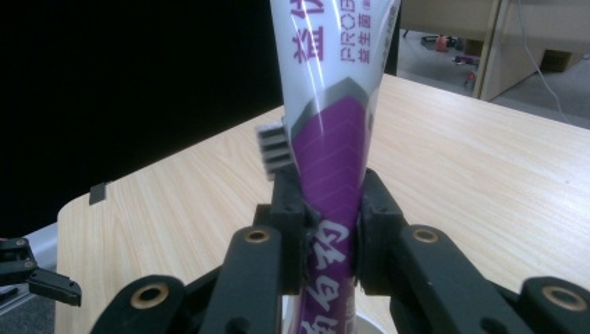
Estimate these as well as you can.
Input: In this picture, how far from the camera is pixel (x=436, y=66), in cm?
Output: Around 220.1 cm.
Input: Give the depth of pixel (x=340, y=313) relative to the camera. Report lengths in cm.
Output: Roughly 7.7 cm from the viewpoint.
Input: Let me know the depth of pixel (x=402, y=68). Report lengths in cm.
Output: It's about 226.4 cm away.
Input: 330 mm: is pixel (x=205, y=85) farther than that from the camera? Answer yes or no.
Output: yes
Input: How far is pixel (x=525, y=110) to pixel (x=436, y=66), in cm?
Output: 82.8 cm
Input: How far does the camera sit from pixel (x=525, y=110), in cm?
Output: The camera is 152.1 cm from pixel (x=525, y=110).
